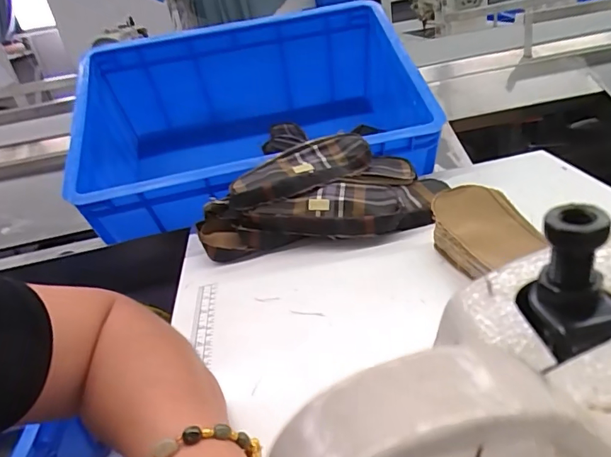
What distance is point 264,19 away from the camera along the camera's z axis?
0.801 meters

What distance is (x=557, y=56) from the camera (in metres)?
1.002

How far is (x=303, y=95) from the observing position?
944 millimetres

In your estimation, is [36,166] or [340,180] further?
[36,166]

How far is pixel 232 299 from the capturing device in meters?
0.487

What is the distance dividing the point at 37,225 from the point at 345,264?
2.008 feet

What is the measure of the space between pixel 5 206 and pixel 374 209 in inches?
27.86

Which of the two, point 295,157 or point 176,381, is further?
point 295,157

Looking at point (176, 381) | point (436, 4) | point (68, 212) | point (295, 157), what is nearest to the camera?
point (176, 381)

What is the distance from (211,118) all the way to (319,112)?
0.713ft

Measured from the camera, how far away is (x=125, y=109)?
884 mm

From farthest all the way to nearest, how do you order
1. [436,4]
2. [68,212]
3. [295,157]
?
[436,4] → [68,212] → [295,157]

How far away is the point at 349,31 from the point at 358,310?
0.566m

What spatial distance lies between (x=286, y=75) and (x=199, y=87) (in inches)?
6.52

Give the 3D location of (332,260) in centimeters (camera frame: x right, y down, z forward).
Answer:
(3.1, 3.7, 52.2)

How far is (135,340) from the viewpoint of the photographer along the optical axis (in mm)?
335

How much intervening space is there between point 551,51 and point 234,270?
3.093 feet

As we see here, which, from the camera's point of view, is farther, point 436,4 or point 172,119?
point 436,4

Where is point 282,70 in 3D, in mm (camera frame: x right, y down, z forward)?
(-42, -300, 896)

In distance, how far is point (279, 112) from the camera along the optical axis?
976 mm

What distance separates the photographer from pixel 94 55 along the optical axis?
820mm

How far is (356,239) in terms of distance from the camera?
53.1cm

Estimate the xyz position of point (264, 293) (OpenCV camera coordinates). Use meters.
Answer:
(-0.043, 0.068, 0.484)
